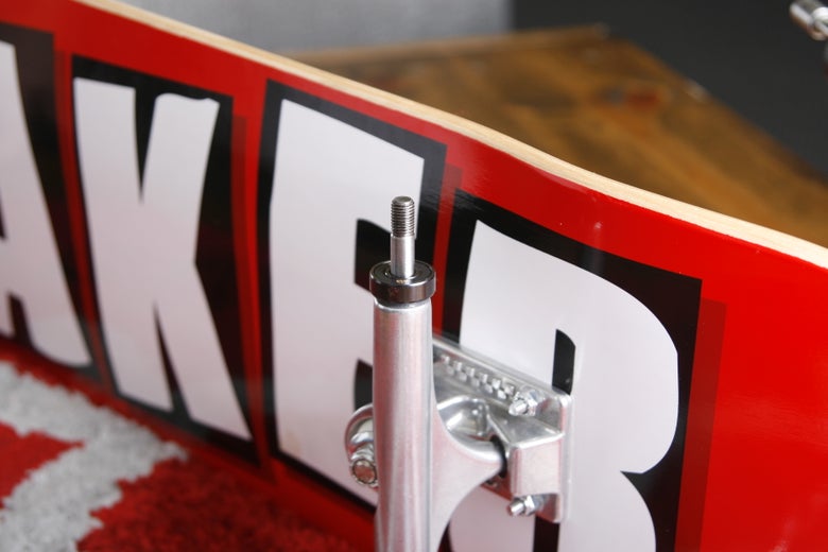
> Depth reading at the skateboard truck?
518 mm.
